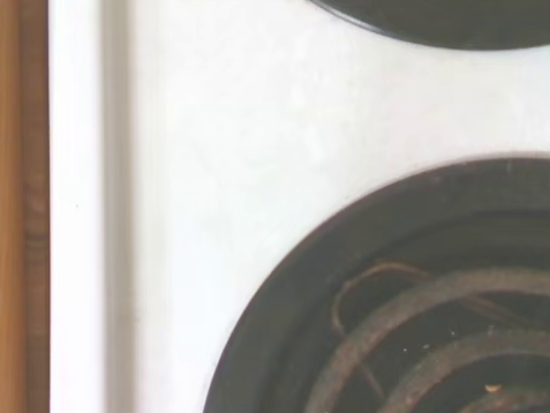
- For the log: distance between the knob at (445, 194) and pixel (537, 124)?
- I can't find the knob in this picture.
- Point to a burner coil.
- (436, 395)
